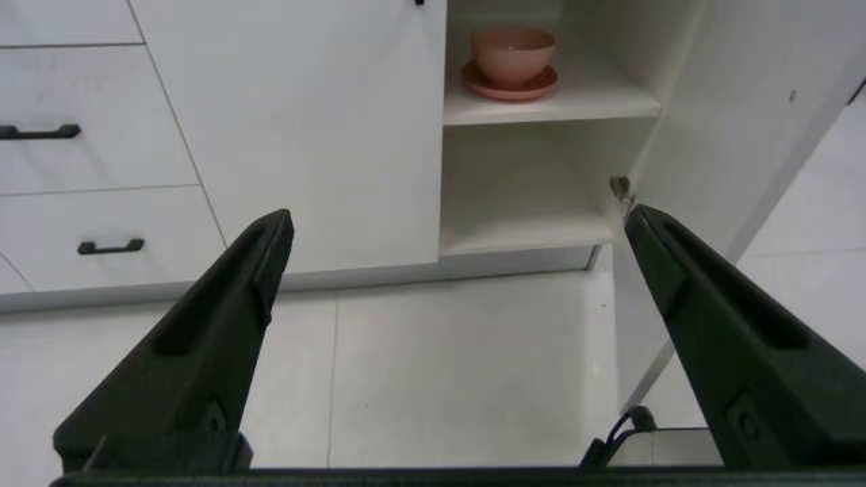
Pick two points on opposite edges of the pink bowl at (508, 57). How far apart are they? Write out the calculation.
True span ≈ 12.6 cm
Endpoints: (474, 57), (550, 57)
Apparent span = 550 - 474 = 76 px
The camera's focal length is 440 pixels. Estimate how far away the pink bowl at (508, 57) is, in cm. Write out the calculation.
Distance = focal length · true span / apparent span = 440 · 12.6 / 76 = 72.9 cm
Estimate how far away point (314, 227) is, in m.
0.78
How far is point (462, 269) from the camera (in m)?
0.98
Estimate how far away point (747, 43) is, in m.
0.57
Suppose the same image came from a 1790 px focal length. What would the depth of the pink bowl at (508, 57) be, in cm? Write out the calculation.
Distance = focal length · true span / apparent span = 1790 · 12.6 / 76 = 296.8 cm
